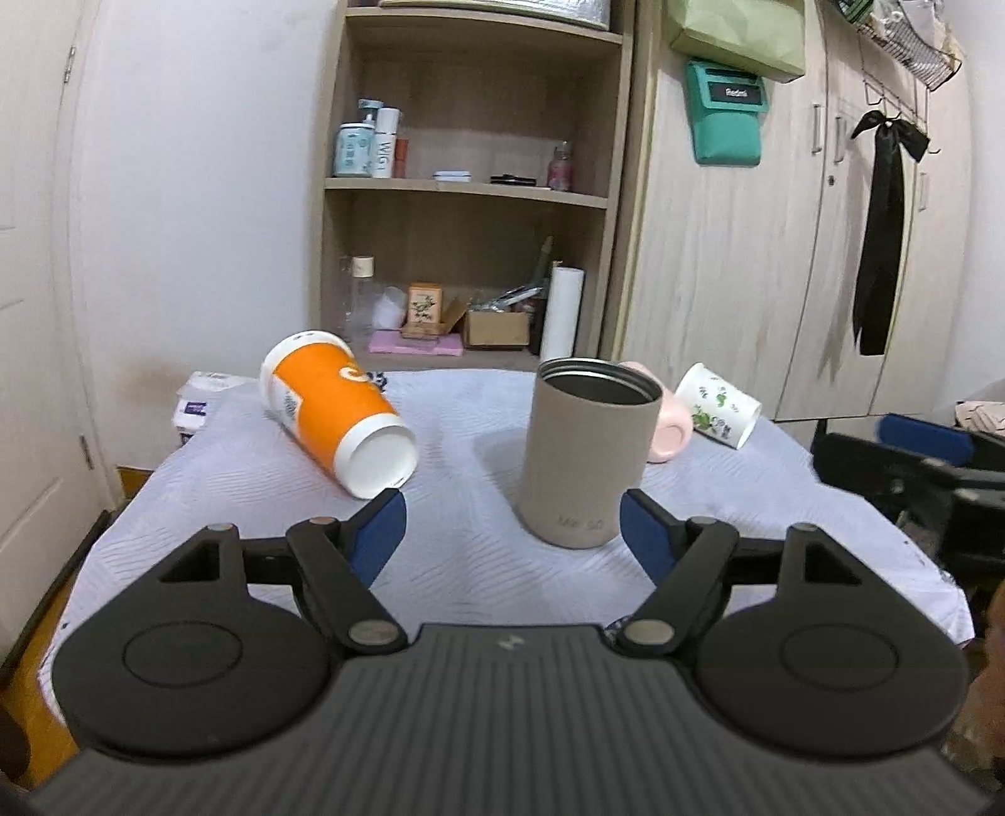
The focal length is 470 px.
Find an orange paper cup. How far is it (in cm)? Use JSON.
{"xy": [336, 412], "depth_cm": 29.2}
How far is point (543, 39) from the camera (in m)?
0.639
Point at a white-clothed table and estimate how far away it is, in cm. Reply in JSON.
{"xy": [465, 553], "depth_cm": 26.2}
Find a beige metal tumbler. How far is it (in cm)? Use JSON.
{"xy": [588, 449], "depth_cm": 24.8}
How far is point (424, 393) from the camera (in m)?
0.445
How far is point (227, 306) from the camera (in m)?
0.998
